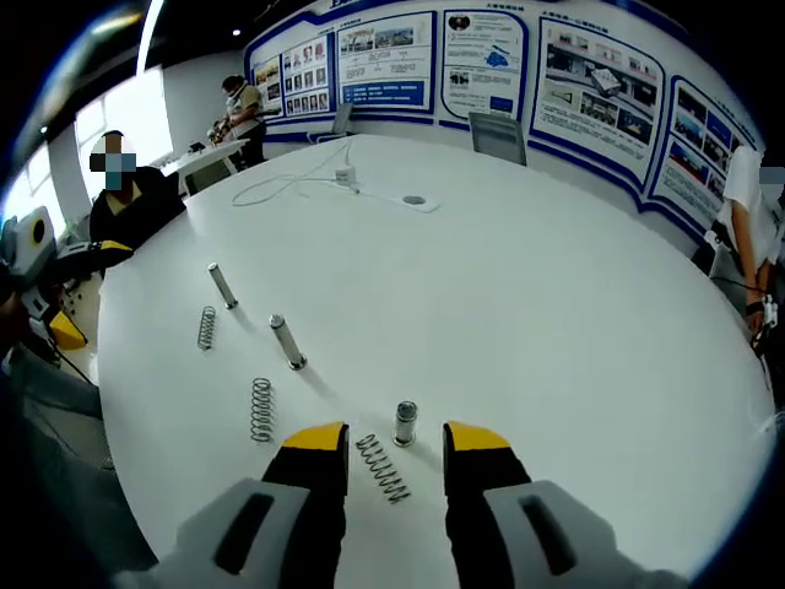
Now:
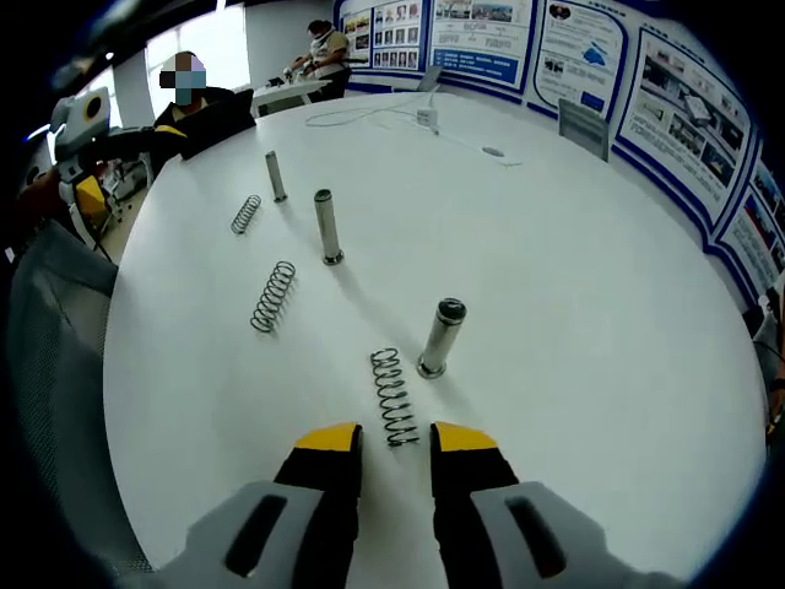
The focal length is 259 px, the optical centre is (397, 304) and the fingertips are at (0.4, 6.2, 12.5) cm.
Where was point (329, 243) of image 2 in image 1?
[291, 353]
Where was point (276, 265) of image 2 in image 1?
[253, 383]
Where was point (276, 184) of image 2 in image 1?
[225, 292]
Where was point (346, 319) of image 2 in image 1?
[326, 416]
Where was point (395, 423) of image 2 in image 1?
[389, 487]
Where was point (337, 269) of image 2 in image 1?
[304, 372]
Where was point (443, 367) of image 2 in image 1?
[413, 436]
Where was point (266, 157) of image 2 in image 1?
[210, 269]
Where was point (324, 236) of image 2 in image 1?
[285, 348]
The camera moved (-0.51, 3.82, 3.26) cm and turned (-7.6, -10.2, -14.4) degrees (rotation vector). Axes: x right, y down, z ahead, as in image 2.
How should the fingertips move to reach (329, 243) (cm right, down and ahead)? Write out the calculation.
In image 1: (291, 353)
Lens distortion: too large to triangulate
Depth by eye ≈ 17.4 cm
Right of the camera ≈ -4.8 cm
Down from the camera ≈ -4.3 cm
From the fingertips = (right, down, depth) - fingertips = (-4.8, -4.3, 17.4) - (0.4, 6.2, 12.5) = (-5.2, -10.5, 4.9) cm
Between the fingers? no
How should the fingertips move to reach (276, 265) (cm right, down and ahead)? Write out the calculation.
In image 1: (253, 383)
Lens distortion: too large to triangulate
Depth by eye ≈ 17.0 cm
Right of the camera ≈ -8.7 cm
Down from the camera ≈ -2.8 cm
From the fingertips = (right, down, depth) - fingertips = (-8.7, -2.8, 17.0) - (0.4, 6.2, 12.5) = (-9.1, -9.0, 4.5) cm
Between the fingers? no
